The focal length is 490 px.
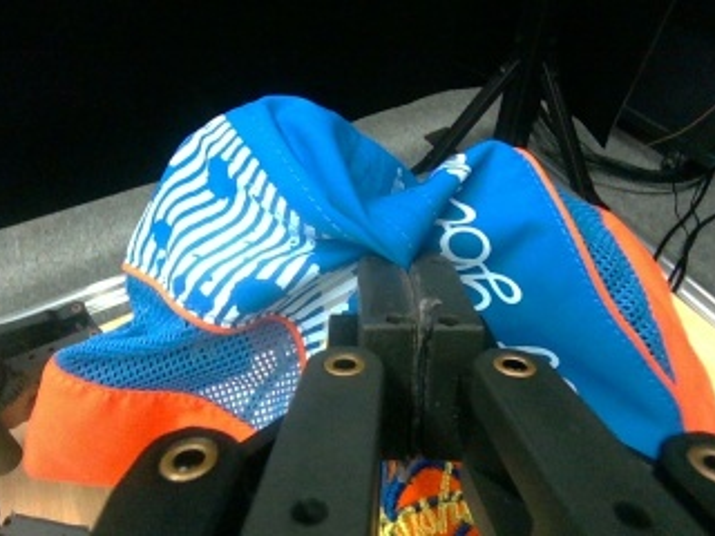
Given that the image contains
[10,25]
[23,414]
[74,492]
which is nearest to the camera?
[23,414]

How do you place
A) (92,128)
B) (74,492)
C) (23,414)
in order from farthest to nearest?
(92,128)
(74,492)
(23,414)

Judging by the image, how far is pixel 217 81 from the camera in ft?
3.689

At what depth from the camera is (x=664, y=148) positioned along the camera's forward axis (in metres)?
1.422

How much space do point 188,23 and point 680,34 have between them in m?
1.121

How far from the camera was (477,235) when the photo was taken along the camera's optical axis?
14.0 cm

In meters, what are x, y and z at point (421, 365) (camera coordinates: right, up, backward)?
(0.011, -0.016, -0.083)

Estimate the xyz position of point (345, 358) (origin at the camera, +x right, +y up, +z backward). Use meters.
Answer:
(-0.002, -0.014, -0.075)

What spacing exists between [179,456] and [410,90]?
145.5 cm

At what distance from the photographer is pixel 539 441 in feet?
0.189

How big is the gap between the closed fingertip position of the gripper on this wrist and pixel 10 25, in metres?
1.082

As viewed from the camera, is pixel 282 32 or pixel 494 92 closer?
pixel 282 32

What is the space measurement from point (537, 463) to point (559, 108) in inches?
57.94

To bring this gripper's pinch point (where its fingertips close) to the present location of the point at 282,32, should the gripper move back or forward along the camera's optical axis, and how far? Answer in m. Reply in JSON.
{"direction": "forward", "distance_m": 0.998}

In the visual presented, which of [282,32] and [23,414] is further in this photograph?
[282,32]

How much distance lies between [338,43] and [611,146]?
907mm

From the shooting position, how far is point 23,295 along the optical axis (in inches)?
45.32

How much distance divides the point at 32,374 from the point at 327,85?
113.1 centimetres

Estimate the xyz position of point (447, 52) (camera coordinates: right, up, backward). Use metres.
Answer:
(0.254, 0.605, -1.360)

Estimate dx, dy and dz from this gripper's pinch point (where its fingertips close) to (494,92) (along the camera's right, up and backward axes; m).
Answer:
(0.378, 0.500, -1.252)

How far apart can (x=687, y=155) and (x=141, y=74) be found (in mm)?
1449

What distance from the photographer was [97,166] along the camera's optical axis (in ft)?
3.748

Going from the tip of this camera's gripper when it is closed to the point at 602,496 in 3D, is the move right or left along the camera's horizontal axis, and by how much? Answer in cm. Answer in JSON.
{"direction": "right", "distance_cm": 1.7}

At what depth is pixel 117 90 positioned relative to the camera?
1038mm

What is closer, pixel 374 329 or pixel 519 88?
pixel 374 329

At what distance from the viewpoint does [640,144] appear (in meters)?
1.489

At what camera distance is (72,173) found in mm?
1127
